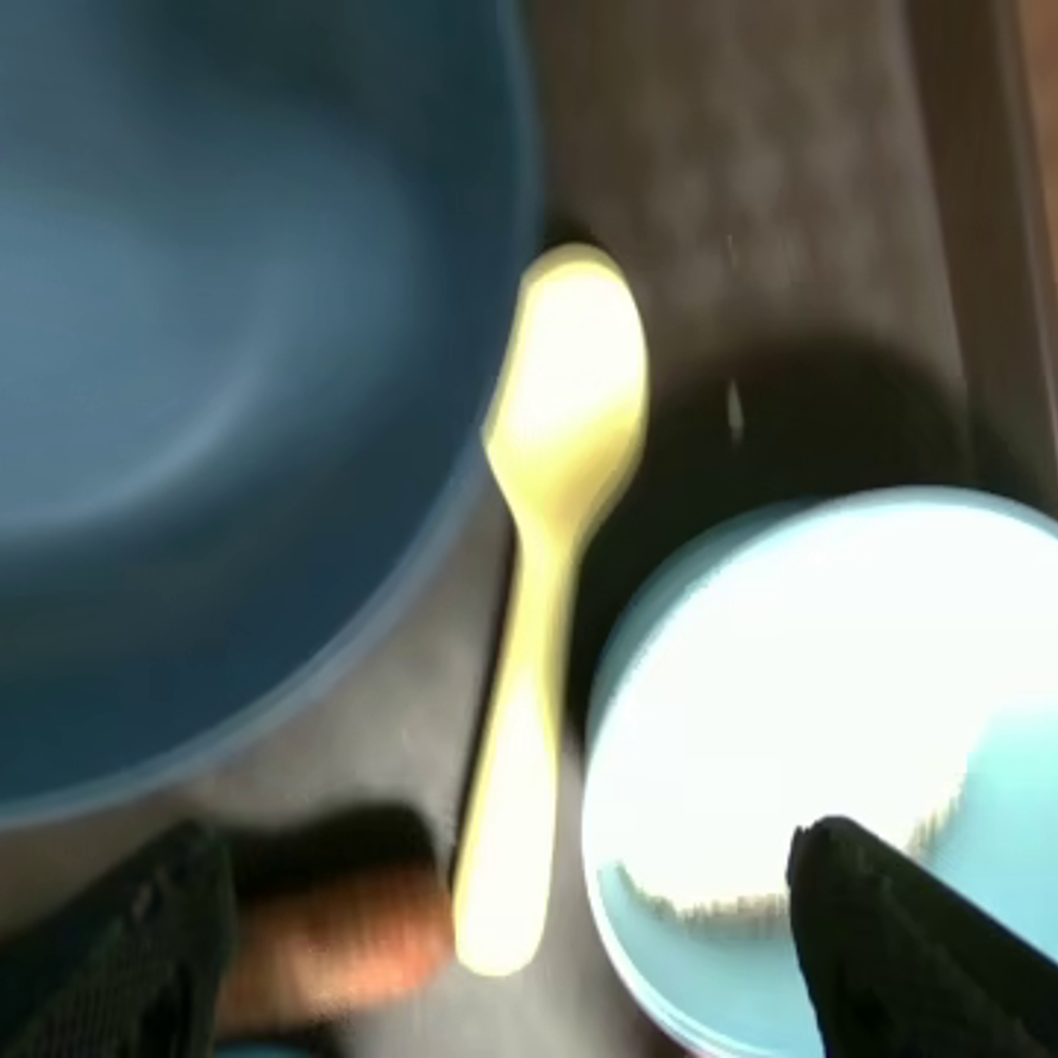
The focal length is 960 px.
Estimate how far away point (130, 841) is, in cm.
21.2
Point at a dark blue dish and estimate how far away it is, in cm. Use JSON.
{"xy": [36, 268], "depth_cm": 18.4}
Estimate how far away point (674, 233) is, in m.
0.200
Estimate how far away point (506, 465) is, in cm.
19.6
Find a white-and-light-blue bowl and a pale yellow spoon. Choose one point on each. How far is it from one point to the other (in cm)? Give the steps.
White-and-light-blue bowl: pixel (944, 553), depth ~ 19.2 cm
Pale yellow spoon: pixel (565, 427), depth ~ 19.6 cm
Gap across the image ~ 8.0 cm
Depth gap = 19.6 - 19.2 = 0.4 cm
Distance = sqrt(gap across the image**2 + depth gap**2) = sqrt(8.0**2 + 0.4**2) = 8.0 cm
